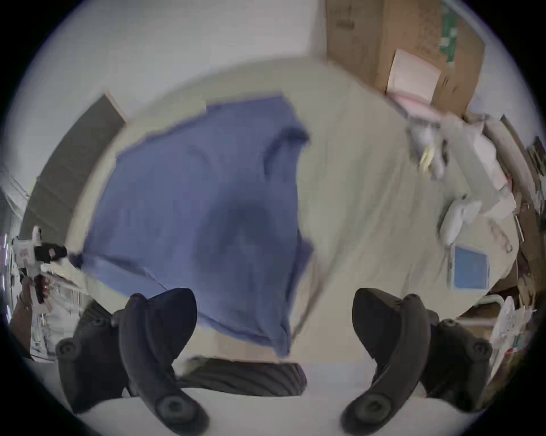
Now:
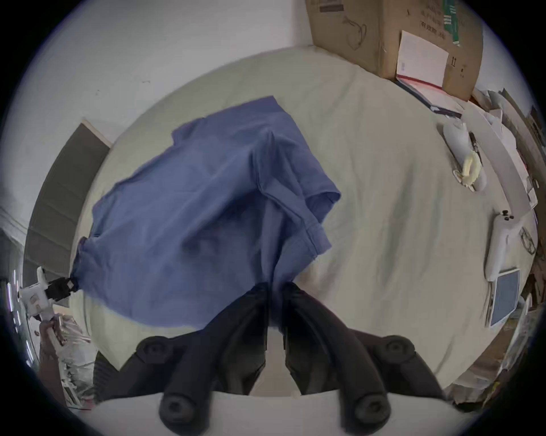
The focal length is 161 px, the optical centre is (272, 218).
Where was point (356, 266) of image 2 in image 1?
[318, 203]
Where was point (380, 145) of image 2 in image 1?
[348, 141]
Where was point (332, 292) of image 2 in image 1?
[300, 215]
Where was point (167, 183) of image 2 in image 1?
[194, 152]
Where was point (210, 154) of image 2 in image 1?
[231, 135]
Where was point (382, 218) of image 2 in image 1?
[339, 179]
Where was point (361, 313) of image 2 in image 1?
[320, 232]
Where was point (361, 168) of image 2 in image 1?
[330, 152]
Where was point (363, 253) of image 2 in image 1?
[323, 196]
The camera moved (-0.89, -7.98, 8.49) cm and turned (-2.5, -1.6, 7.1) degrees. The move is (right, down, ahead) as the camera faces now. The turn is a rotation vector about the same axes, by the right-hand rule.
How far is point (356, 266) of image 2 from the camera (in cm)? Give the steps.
In image 1: (318, 203)
Lens distortion: too large to triangulate
Depth by eye ≈ 12.5 cm
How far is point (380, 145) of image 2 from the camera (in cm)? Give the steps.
In image 1: (348, 141)
Lens distortion: too large to triangulate
Depth by eye ≈ 16.4 cm
